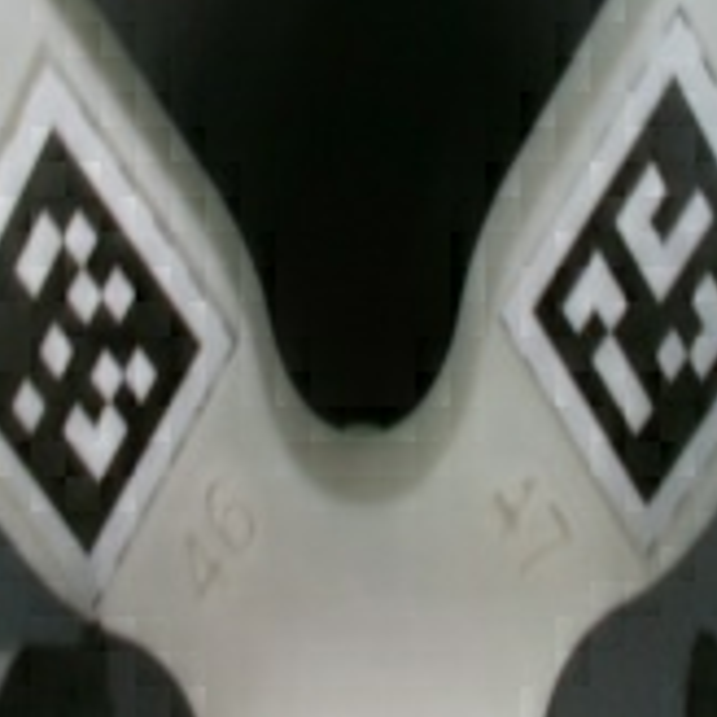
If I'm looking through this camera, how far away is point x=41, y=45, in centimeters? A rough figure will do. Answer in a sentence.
Relative to the camera, point x=41, y=45 sits at a depth of 7 centimeters.
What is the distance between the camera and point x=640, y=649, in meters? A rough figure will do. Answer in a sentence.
Looking through the camera, point x=640, y=649 is about 0.13 meters away.
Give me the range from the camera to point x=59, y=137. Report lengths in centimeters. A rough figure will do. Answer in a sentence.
Measured from the camera, point x=59, y=137 is 7 centimeters away.
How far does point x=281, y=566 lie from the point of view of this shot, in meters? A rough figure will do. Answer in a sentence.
The range from the camera to point x=281, y=566 is 0.08 meters.
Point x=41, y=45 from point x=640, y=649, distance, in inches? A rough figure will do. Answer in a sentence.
The straight-line distance between point x=41, y=45 and point x=640, y=649 is 5 inches.
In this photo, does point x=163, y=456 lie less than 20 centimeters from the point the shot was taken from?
Yep
